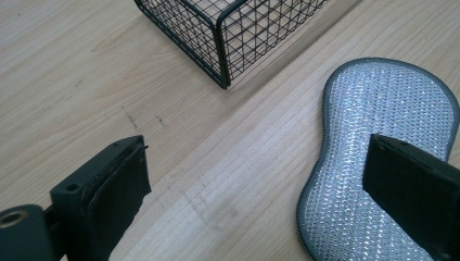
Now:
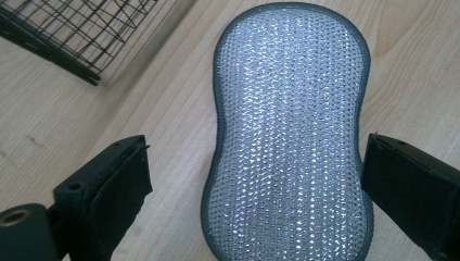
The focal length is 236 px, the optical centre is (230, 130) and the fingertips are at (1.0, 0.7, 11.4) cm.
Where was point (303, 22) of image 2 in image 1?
[405, 75]
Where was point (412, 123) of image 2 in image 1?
out of view
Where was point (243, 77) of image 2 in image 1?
[350, 107]
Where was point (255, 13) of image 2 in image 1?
[363, 62]
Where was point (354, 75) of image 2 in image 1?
[446, 124]
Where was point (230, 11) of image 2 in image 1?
[338, 57]
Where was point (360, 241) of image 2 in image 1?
out of view
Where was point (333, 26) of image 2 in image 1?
[430, 83]
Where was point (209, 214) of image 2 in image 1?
[306, 211]
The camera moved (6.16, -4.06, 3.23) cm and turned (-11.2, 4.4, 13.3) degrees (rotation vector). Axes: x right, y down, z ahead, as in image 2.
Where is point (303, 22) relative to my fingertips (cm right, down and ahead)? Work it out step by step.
Match in image 1: (405, 75)
Lens distortion: small
Without the rotation = (405, 75) rotated by (11.2, -4.4, -13.3) degrees = (369, -11)
Parallax in x = 369 - 303 = 66 px
Pixels from centre = 369 - 230 = 139 px
Depth = (focal length × move right - pixels from centre × move ahead) / parallax = (236 × 6.16 - 139 × 3.23) / 66 = (1453.76 - 448.97) / 66 = 1004.79 / 66 = 15.2 cm
Right of the camera = (x - centre x) × depth / focal length = (303 - 230) × 15.2 / 236 = 4.7 cm
Down from the camera = (y - centre y) × depth / focal length = (22 - 130) × 15.2 / 236 = -7.0 cm
From the fingertips = (right, down, depth) - fingertips = (4.7, -7.0, 15.2) - (1.0, 0.7, 11.4) = (3.7, -7.7, 3.8) cm
Between the fingers? no
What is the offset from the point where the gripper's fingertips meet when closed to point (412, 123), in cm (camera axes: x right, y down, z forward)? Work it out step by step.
Match in image 1: out of view, so can't triangulate
Depth ≈ 15.1 cm
Right of the camera ≈ 11.8 cm
Down from the camera ≈ -0.5 cm
From the fingertips = (right, down, depth) - fingertips = (11.8, -0.5, 15.1) - (1.0, 0.7, 11.4) = (10.8, -1.2, 3.7) cm
Between the fingers? no
